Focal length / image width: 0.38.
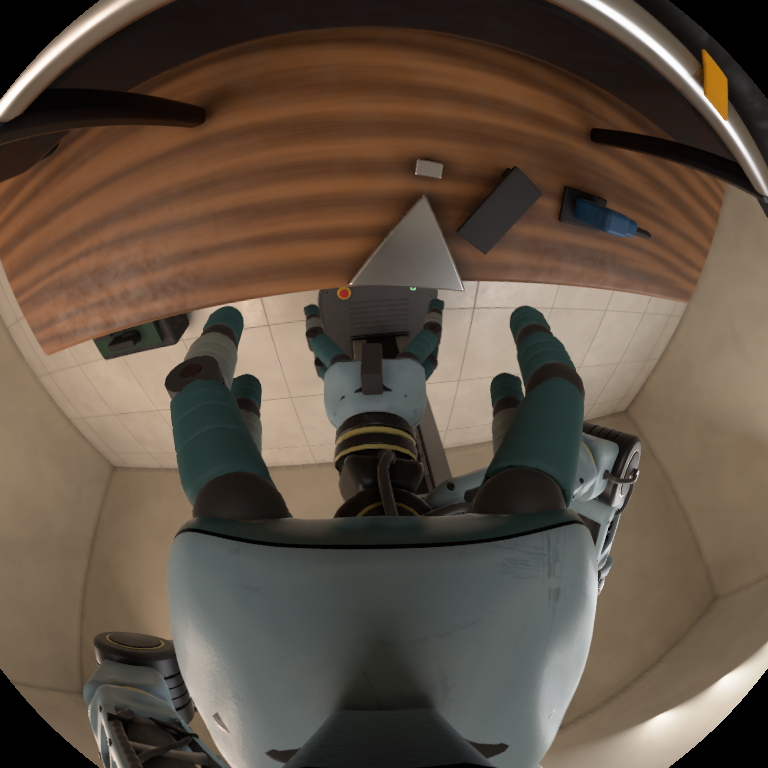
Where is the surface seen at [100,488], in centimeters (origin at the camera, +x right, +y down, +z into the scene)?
(-271.8, 100.2, 166.5)

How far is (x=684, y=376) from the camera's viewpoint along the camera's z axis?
158.9 centimetres

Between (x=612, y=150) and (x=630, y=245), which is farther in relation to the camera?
(x=630, y=245)

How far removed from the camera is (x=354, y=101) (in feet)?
0.703

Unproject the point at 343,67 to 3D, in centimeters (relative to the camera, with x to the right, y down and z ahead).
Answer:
(-4.6, -35.6, 17.9)

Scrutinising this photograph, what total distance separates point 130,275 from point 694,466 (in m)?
3.531

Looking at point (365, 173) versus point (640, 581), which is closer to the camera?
point (365, 173)

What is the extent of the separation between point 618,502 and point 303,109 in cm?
58.9

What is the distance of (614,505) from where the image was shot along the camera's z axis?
9.48 inches

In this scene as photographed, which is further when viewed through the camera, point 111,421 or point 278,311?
point 111,421

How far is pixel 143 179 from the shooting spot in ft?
0.700

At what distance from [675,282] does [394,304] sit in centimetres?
91.2

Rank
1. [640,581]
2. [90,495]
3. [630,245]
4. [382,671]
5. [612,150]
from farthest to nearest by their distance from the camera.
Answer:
1. [90,495]
2. [640,581]
3. [630,245]
4. [612,150]
5. [382,671]

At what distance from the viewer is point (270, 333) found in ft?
4.253

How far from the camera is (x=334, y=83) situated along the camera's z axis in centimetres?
19.4

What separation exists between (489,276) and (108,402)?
238.4 centimetres

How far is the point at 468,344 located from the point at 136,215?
149.9 cm

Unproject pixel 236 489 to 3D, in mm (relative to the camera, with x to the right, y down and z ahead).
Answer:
(-25, 18, 43)

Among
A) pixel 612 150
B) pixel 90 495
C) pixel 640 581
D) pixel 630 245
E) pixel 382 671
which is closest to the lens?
pixel 382 671

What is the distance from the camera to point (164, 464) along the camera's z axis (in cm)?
197.0

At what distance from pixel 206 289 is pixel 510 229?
45.3 cm

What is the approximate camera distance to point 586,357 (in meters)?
1.719

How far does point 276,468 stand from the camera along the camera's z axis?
6.868 feet
